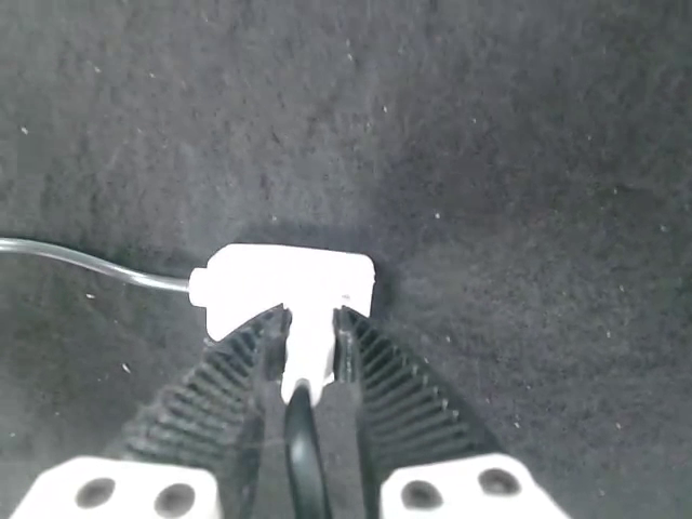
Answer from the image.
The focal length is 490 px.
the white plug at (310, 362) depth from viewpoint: 12.0 centimetres
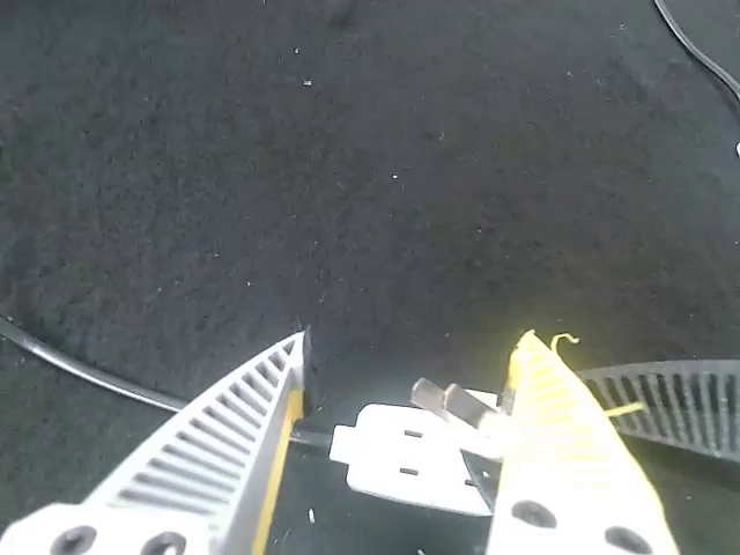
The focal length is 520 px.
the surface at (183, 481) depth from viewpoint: 8.4 centimetres
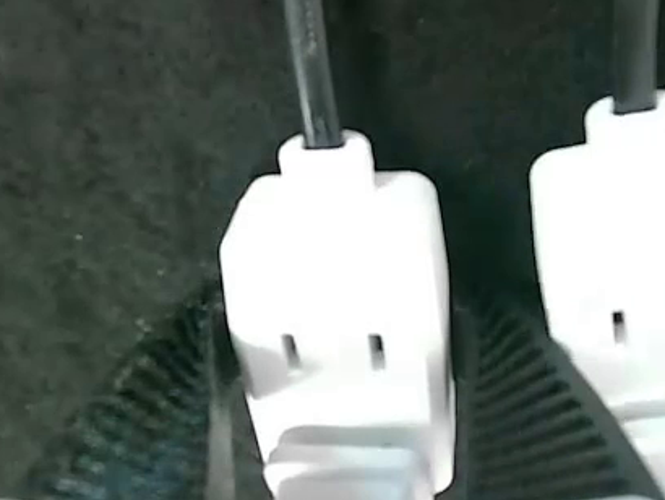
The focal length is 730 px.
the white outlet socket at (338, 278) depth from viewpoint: 9.8 centimetres
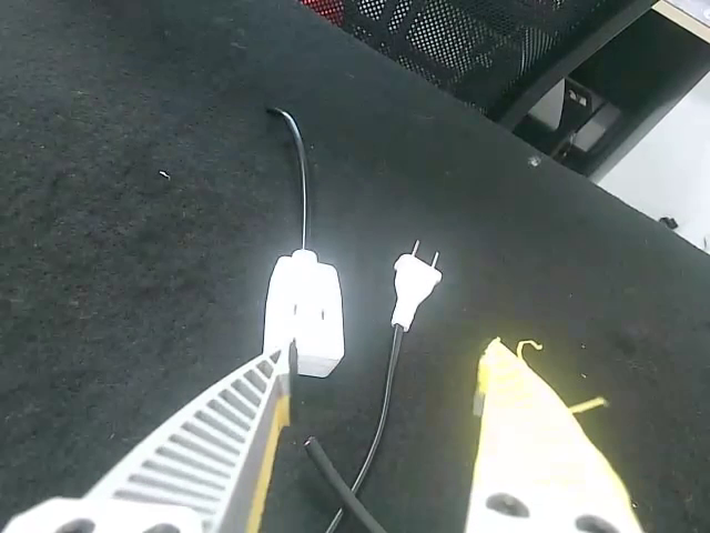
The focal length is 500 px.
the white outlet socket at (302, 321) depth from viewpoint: 20.4 centimetres
